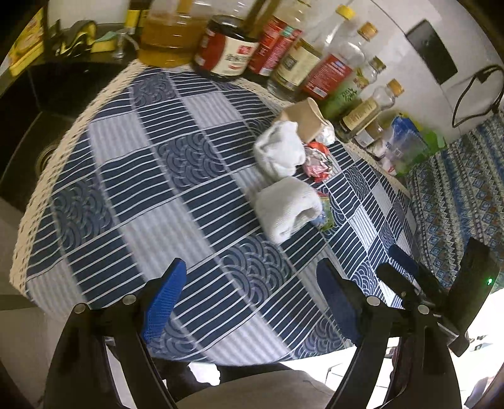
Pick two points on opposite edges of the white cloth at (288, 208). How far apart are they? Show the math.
Actual size ≈ 5.8 cm
Opposite edges: (273, 184), (300, 227)
Size in pixels = √((300 − 273)² + (227 − 184)²) = 51 px
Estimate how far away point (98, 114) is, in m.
0.18
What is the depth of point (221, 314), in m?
0.18
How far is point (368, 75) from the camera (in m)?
0.28
